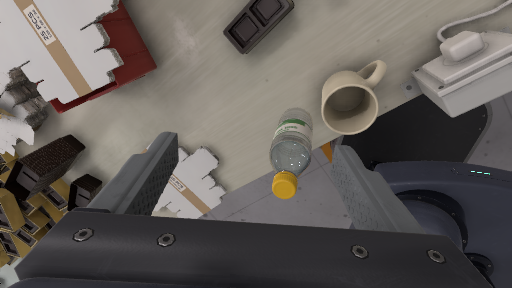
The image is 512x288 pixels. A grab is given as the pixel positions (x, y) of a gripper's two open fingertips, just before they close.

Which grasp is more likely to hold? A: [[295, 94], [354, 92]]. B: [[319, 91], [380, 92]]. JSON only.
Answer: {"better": "B", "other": "slips"}

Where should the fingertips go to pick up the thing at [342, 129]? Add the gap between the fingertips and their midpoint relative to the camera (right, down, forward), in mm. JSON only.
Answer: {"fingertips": [[320, 91], [380, 98]], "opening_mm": 90, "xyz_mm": [144, -75, 407]}

